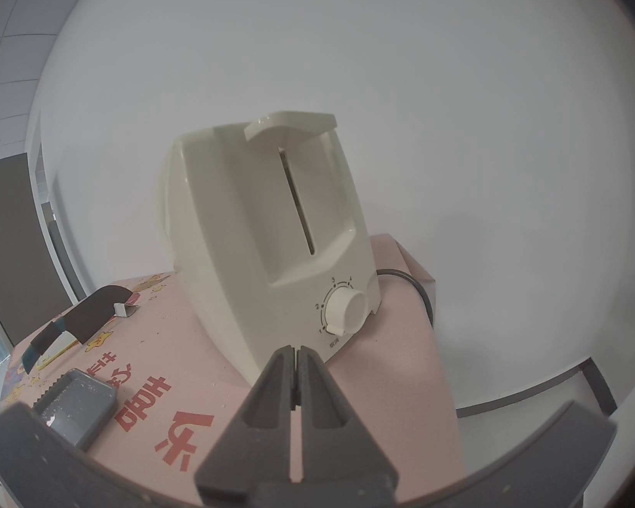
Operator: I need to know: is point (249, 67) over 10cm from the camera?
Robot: yep
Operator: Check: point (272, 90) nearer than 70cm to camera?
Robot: yep
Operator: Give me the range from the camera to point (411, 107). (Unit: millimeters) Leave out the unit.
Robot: 261
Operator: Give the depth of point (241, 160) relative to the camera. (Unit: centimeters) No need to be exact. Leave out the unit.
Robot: 8
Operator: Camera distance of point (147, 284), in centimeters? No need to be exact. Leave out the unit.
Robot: 45
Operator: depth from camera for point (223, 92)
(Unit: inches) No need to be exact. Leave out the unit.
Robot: 12
